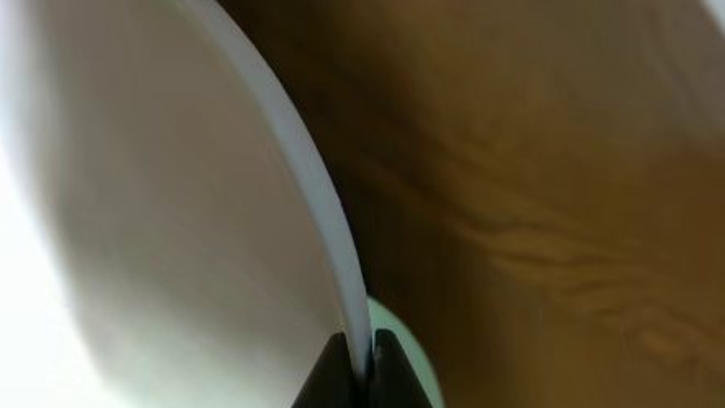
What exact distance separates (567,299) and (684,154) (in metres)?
0.22

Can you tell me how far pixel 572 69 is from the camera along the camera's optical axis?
404 mm

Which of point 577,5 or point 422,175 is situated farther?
point 577,5

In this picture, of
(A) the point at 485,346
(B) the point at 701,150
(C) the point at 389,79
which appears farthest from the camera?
(B) the point at 701,150

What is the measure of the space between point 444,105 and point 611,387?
306mm

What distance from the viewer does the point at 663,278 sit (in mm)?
508

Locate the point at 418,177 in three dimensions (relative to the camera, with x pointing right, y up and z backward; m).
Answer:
(0.034, 0.016, -0.321)

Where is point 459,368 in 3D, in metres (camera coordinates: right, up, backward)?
(0.063, -0.107, -0.352)

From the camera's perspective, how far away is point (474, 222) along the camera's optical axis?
35.2 cm

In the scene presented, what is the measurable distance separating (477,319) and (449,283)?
0.126ft

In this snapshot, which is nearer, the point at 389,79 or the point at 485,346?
the point at 389,79

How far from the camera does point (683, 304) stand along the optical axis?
533 mm

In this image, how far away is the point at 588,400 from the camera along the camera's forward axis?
1.462 feet

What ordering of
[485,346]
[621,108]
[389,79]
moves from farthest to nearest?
[621,108]
[485,346]
[389,79]

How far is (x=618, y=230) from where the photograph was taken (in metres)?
0.46

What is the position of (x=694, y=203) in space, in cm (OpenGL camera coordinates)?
(33.4, 0.1, -53.4)

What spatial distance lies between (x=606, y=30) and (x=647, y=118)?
0.10m

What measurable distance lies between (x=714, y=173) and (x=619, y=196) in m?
0.18

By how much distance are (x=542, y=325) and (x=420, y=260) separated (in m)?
0.14

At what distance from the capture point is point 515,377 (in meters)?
0.39

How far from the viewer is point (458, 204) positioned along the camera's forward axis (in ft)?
1.12

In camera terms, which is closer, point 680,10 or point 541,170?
point 541,170

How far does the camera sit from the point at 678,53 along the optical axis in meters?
0.49
